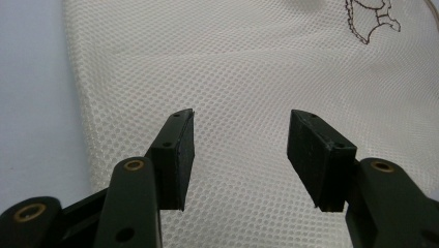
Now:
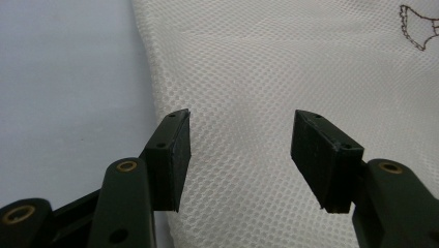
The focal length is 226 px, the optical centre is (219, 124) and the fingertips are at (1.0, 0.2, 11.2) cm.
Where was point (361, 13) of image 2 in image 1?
[306, 14]
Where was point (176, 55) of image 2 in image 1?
[108, 79]
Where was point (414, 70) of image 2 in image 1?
[360, 64]
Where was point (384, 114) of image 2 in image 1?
[329, 110]
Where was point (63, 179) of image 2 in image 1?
out of view
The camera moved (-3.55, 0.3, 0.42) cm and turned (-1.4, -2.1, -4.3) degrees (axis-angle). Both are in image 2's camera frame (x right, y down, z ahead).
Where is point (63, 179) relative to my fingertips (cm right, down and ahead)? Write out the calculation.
In image 1: out of view, so can't triangulate
Depth by eye ≈ 11.9 cm
Right of the camera = (x − centre x) × depth ÷ focal length = (63 − 219) × 11.9 ÷ 226 = -8.2 cm
Down from the camera = (y − centre y) × depth ÷ focal length = (179 − 124) × 11.9 ÷ 226 = 2.9 cm
Offset = (right, down, depth) − fingertips = (-8.2, 2.9, 11.9) − (1.0, 0.2, 11.2) = (-9.2, 2.7, 0.7) cm
Between the fingers? no
